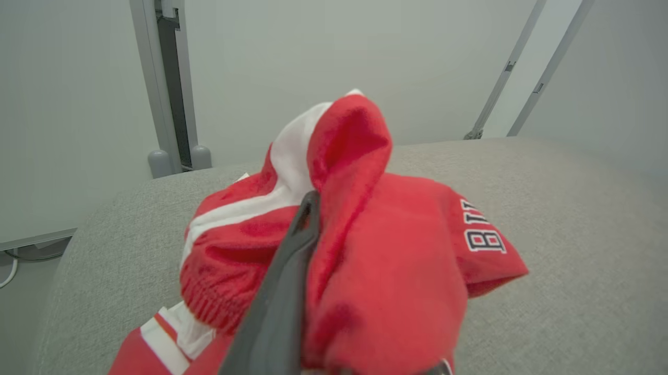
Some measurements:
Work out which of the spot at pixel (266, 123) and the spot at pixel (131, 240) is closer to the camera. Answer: the spot at pixel (131, 240)
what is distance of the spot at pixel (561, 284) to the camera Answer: 23.6 centimeters
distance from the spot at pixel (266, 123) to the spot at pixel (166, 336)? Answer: 55.0 centimeters
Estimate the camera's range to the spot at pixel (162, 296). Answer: 18.0 centimeters
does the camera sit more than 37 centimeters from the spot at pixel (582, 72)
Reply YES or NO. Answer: YES
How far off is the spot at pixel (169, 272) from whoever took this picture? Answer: 19.6 centimeters
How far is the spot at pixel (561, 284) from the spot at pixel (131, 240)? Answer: 40.2 centimeters
